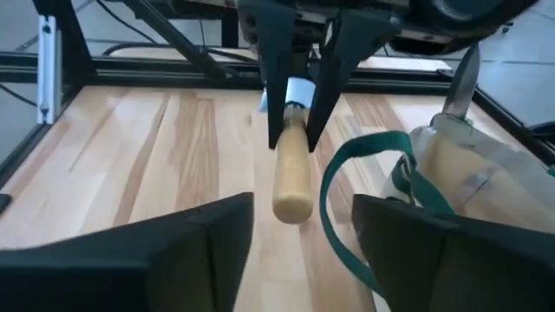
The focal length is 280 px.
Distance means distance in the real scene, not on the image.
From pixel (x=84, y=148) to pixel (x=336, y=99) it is 35.3 cm.
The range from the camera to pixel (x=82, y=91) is 46.5 cm.
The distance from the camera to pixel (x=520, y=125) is 47.3 cm.
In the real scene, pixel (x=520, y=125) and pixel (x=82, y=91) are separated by 73.7 cm, point to point.
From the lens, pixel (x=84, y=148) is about 36.7 cm away.
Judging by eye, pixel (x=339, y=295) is 25.6 cm from the camera.
